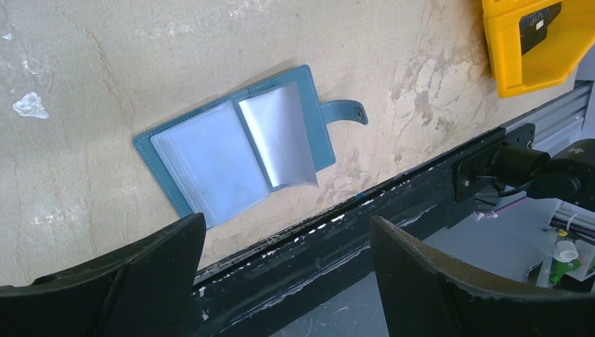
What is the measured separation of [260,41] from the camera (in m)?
0.255

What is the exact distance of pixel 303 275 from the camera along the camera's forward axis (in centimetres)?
36.1

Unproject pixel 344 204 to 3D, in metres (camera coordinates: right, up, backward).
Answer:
(0.051, -0.040, -0.366)

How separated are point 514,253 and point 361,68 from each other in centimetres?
59.2

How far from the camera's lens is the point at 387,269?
0.117 m

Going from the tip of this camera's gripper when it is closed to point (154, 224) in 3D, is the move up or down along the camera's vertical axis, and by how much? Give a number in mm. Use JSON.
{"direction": "down", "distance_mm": 22}

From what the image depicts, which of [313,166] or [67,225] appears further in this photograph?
[313,166]

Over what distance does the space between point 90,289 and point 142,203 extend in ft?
0.662

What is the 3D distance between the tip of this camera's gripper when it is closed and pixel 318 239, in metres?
0.216

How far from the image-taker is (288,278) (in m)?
0.351

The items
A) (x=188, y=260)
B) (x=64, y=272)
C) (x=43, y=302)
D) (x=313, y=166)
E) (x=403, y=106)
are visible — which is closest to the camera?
(x=43, y=302)

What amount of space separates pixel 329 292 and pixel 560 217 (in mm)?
636

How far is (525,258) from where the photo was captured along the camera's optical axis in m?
0.685

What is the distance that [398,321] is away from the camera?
105 millimetres

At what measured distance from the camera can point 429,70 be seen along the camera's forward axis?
0.364 m

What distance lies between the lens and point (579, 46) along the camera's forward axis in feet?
1.273

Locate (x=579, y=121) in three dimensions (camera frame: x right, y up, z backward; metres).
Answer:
(0.560, 0.100, -0.603)

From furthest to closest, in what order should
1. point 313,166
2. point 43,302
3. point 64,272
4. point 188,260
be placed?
point 313,166
point 188,260
point 64,272
point 43,302

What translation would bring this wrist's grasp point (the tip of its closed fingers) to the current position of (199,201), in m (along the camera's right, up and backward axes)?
(-0.080, -0.001, -0.109)

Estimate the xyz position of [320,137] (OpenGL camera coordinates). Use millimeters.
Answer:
(18, 33, -297)

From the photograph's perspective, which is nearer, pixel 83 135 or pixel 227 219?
pixel 83 135

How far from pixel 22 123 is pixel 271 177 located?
0.183m

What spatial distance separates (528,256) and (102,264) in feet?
2.815

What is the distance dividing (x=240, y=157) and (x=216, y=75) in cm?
7.0

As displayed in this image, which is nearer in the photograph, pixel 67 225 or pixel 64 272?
pixel 64 272

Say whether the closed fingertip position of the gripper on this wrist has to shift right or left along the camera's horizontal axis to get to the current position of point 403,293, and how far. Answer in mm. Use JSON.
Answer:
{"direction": "right", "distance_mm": 42}

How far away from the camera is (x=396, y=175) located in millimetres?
398
